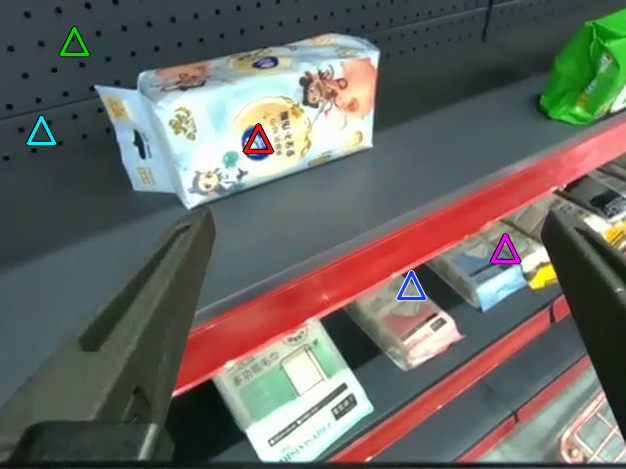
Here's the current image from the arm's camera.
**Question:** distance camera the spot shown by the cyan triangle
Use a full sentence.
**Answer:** Along the camera's viewing axis, the spot shown by the cyan triangle is 50.0 centimeters out.

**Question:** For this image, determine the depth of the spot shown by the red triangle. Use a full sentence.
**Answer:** Measured from the camera, the spot shown by the red triangle is 40.3 centimeters away.

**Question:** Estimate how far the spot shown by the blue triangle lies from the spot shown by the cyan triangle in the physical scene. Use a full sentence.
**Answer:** The vector from the spot shown by the cyan triangle to the spot shown by the blue triangle has a length of 62.3 centimeters.

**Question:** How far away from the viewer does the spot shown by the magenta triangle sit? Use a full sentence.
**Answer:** The spot shown by the magenta triangle lies at roughly 87.7 centimeters from the camera.

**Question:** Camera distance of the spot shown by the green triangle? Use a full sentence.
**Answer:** Looking through the camera, the spot shown by the green triangle is about 47.4 centimeters away.

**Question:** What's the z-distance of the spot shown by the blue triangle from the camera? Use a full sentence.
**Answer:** From the look of it, the spot shown by the blue triangle is 81.9 centimeters from the camera.

